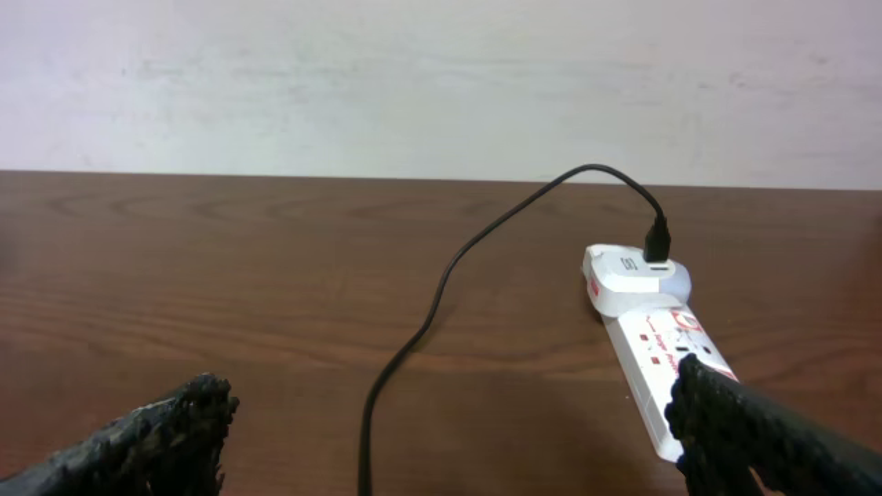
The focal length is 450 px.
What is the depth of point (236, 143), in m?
0.609
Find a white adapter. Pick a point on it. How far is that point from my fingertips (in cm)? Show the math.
Where the fingertips would meet: pixel (436, 410), depth: about 9.5 cm
White adapter: pixel (638, 290), depth: about 32.5 cm
Forward = object depth - fingertip depth = 32.5 - 9.5 = 23.0 cm
Right of the fingertips: about 14.7 cm
Down from the fingertips: about -0.3 cm
Distance = sqrt(forward^2 + right^2 + down^2) = sqrt(23.0^2 + 14.7^2 + (-0.3)^2) = 27.3 cm
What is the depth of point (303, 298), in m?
0.395
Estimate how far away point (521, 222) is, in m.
0.515
